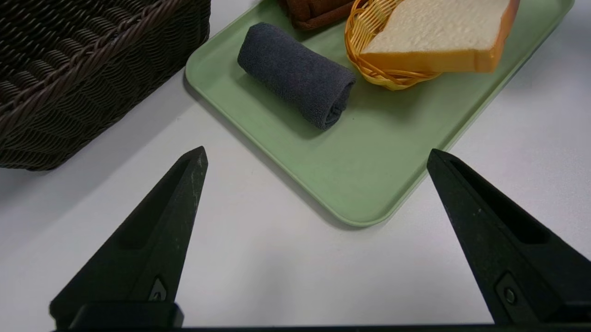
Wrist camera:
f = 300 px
depth of the rolled dark grey towel at pixel (296, 74) (mm): 266
point (295, 62) depth value (mm): 269
point (536, 158) range from camera (mm): 272
point (420, 167) distance to camera (mm): 275
depth reading for point (295, 80) (mm): 266
